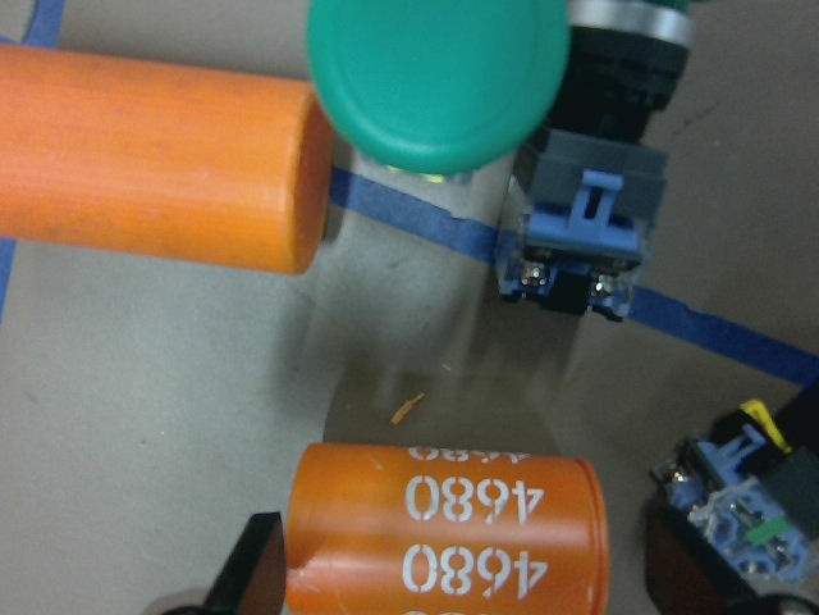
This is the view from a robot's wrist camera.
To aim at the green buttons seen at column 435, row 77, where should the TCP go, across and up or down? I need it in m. 0.009 m to the left / 0.099 m up
